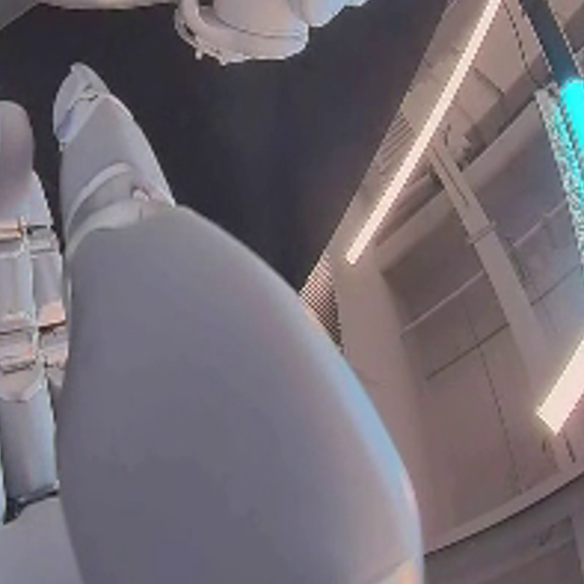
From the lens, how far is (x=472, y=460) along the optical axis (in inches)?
98.94

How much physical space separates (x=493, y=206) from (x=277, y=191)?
2107mm

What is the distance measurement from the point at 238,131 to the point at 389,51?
0.592 m

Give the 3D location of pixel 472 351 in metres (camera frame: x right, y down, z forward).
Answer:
(1.249, 0.326, 2.716)

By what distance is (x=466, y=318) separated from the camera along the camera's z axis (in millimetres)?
2778

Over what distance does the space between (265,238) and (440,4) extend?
3.143 ft

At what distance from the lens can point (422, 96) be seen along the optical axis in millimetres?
3497

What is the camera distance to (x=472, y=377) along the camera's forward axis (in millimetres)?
2687

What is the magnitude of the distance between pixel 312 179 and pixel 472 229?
1600mm

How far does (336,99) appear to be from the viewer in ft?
4.251

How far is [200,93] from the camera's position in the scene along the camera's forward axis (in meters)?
1.107

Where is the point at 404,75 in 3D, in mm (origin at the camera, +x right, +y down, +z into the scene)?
(433, -590, 1367)

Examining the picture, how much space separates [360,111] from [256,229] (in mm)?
487

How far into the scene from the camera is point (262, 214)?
135.1 centimetres

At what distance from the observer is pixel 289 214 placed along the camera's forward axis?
1.390m

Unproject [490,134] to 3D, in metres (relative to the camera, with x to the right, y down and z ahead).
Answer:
(1.726, -0.973, 3.206)

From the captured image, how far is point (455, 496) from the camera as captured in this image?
2493mm
